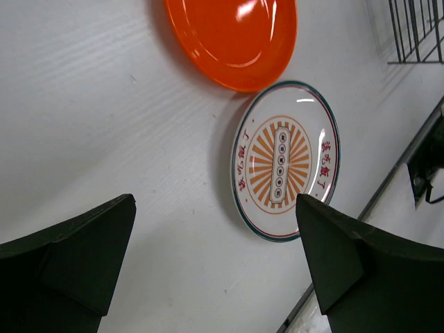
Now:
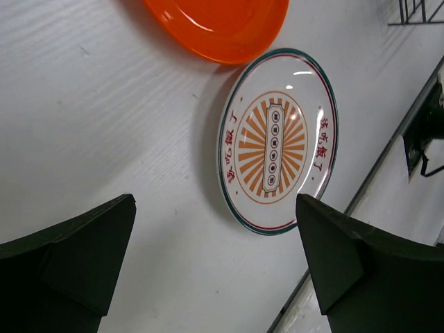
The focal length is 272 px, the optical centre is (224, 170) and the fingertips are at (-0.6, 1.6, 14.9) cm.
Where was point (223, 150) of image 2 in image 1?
[235, 162]
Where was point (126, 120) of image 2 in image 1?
[159, 132]
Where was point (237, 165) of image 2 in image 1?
[248, 176]
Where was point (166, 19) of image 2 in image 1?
[195, 55]
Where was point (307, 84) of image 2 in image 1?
[310, 110]
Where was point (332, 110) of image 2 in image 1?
[334, 134]
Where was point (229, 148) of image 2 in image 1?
[241, 160]
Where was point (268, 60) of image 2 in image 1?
[276, 89]
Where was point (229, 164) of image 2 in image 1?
[240, 174]
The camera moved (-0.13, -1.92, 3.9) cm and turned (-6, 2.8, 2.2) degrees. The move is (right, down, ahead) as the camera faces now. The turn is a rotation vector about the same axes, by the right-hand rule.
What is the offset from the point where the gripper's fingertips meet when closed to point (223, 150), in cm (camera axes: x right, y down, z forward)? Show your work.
Match in image 1: (235, 162)
Lens distortion: small
Corrected for the turn = (235, 162) rotated by (6, -2.8, -2.2) degrees = (221, 133)
Disparity in y = 133 - 150 = -17 px
Pixels from centre = 133 - 170 = -37 px
Depth = (focal length * move down - pixels from centre * move ahead) / disparity = (272 * (-1.92) - (-37) * 3.9) / (-17) = (-522.24 - (-144.3)) / (-17) = -377.94 / (-17) = 22.2 cm
Right of the camera = (x - centre x) * depth / focal length = (223 - 224) * 22.2 / 272 = -0.1 cm
Down from the camera = (y - centre y) * depth / focal length = (150 - 170) * 22.2 / 272 = -1.6 cm
From the fingertips = (right, down, depth) - fingertips = (-0.1, -1.6, 22.2) - (-0.6, 1.6, 14.9) = (0.5, -3.2, 7.3) cm
Between the fingers? no
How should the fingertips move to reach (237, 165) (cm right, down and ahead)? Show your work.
Match in image 1: (248, 176)
Lens distortion: small
Corrected for the turn = (248, 176) rotated by (6, -2.8, -2.2) degrees = (234, 147)
Disparity in y = 147 - 165 = -18 px
Pixels from centre = 147 - 170 = -23 px
Depth = (focal length * move down - pixels from centre * move ahead) / disparity = (272 * (-1.92) - (-23) * 3.9) / (-18) = (-522.24 - (-89.7)) / (-18) = -432.54 / (-18) = 24.0 cm
Right of the camera = (x - centre x) * depth / focal length = (237 - 224) * 24.0 / 272 = 1.1 cm
Down from the camera = (y - centre y) * depth / focal length = (165 - 170) * 24.0 / 272 = -0.4 cm
From the fingertips = (right, down, depth) - fingertips = (1.1, -0.4, 24.0) - (-0.6, 1.6, 14.9) = (1.7, -2.0, 9.1) cm
Between the fingers? no
